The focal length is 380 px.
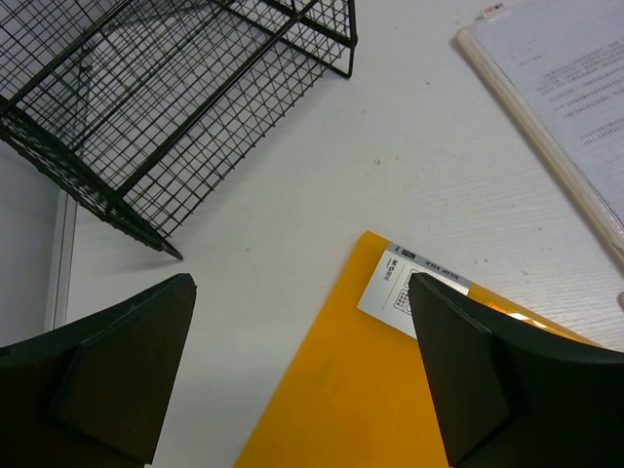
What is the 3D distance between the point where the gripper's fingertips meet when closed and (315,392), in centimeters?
17.6

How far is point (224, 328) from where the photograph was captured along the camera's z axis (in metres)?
0.321

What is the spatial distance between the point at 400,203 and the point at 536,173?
11.8 centimetres

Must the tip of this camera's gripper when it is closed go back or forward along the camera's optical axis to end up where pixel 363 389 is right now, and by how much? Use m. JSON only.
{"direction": "forward", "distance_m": 0.138}

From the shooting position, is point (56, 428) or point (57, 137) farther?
point (57, 137)

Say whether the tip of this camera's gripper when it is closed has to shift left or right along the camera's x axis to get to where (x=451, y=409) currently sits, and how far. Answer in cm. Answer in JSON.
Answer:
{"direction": "right", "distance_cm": 4.4}

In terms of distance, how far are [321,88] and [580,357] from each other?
1.209ft

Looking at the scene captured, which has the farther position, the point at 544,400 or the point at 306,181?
the point at 306,181

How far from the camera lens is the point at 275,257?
33.5 centimetres

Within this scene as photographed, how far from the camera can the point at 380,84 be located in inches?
14.84

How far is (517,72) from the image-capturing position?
352 mm

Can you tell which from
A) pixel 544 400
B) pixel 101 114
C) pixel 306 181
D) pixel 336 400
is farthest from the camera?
pixel 101 114

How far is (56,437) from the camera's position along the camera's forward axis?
0.238ft

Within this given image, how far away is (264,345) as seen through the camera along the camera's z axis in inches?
12.27

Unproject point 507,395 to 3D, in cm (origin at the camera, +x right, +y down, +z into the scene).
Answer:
(3.8, 3.1, 7.4)

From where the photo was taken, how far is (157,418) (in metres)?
0.116

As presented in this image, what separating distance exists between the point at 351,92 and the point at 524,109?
0.523ft

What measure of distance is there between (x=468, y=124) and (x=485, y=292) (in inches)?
6.16

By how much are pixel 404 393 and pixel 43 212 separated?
47.2 cm

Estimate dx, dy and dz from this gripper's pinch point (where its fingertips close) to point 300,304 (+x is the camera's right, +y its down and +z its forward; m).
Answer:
(-0.006, 0.038, 0.169)

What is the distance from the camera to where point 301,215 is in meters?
0.344

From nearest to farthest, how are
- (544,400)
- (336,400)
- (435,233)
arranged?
(544,400), (336,400), (435,233)

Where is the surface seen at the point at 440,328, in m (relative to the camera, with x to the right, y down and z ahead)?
(0.038, 0.027, 0.115)

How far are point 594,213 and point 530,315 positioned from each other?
9.9cm

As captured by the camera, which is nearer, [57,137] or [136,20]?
[57,137]

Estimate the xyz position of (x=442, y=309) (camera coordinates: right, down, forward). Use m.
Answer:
(0.038, 0.021, 0.112)

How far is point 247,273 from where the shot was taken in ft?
1.096
